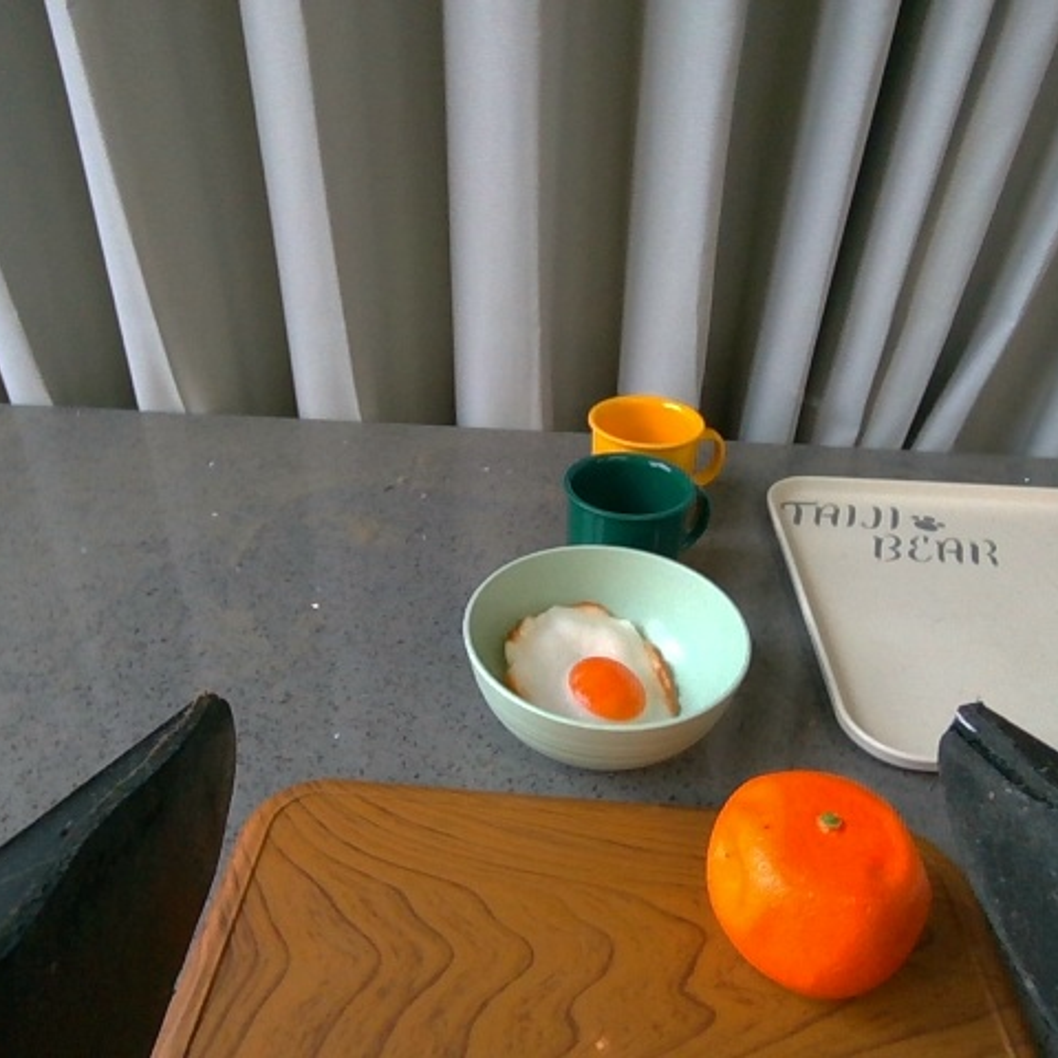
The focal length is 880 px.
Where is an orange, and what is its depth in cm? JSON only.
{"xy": [816, 880], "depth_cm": 27.4}
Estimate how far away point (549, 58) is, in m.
0.534
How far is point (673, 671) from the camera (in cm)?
43.4
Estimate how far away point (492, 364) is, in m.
0.665
